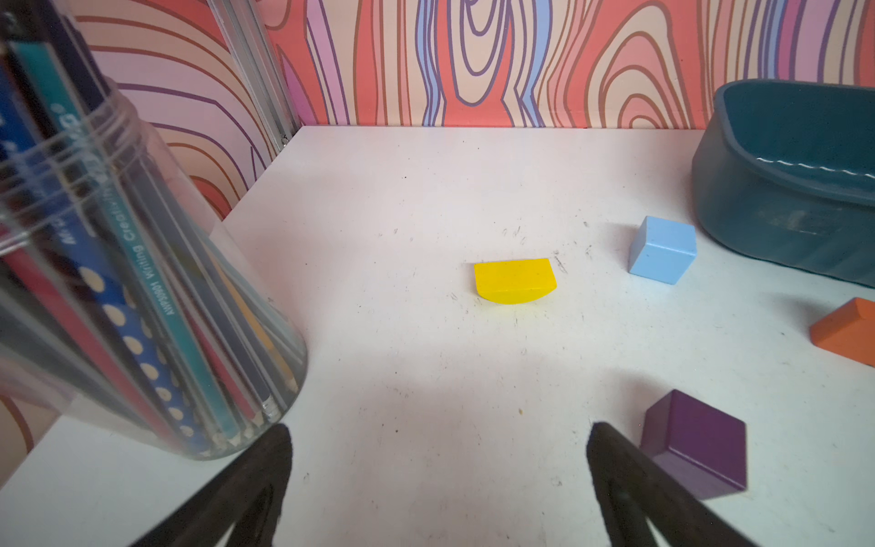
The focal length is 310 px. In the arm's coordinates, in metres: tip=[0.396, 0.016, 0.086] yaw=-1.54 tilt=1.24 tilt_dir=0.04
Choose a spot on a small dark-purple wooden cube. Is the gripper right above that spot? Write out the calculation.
Small dark-purple wooden cube: pixel (694, 439)
Going straight down, the gripper lands at: (444, 494)
Offset right in the picture: about 0.109 m
Offset up in the picture: about 0.013 m
Picture right, in the arm's axes = (cos(yaw), sin(yaw)) = (cos(-1.54), sin(-1.54)) = (0.031, -1.000)
Picture up, in the arm's axes = (-sin(yaw), cos(yaw)) = (1.000, 0.031)
Move = offset right * picture right + offset up * picture up = 0.109 * (0.031, -1.000) + 0.013 * (1.000, 0.031) = (0.016, -0.109) m
Goal = tip + move = (0.396, 0.016) + (0.016, -0.109) = (0.412, -0.093) m
Distance to move = sqrt(0.016^2 + (-0.109)^2) = 0.110 m
Lined up (within 0.02 m)? 0.110 >= 0.02, so no
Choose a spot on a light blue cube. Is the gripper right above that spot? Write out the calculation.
Light blue cube: pixel (663, 245)
Going straight down, the gripper lands at: (444, 494)
Offset right in the picture: about 0.146 m
Offset up in the picture: about 0.121 m
Picture right, in the arm's axes = (cos(yaw), sin(yaw)) = (cos(-1.54), sin(-1.54)) = (0.031, -1.000)
Picture up, in the arm's axes = (-sin(yaw), cos(yaw)) = (1.000, 0.031)
Move = offset right * picture right + offset up * picture up = 0.146 * (0.031, -1.000) + 0.121 * (1.000, 0.031) = (0.126, -0.142) m
Goal = tip + move = (0.396, 0.016) + (0.126, -0.142) = (0.522, -0.126) m
Distance to move = sqrt(0.126^2 + (-0.142)^2) = 0.190 m
Lined up (within 0.02 m)? 0.190 >= 0.02, so no
